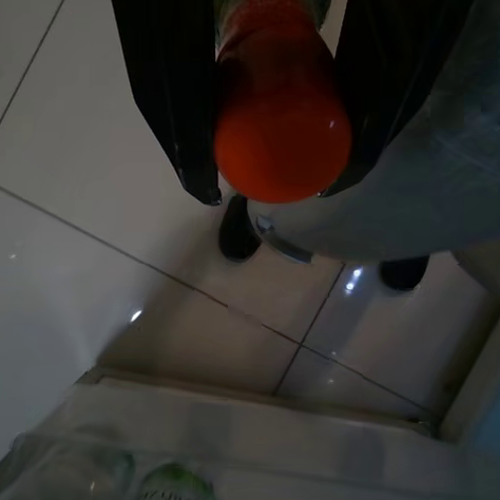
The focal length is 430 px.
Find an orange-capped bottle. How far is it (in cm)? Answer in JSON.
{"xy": [283, 140], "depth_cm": 7.3}
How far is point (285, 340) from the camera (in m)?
0.593
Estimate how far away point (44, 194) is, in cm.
57.1
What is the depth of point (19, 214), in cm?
56.9
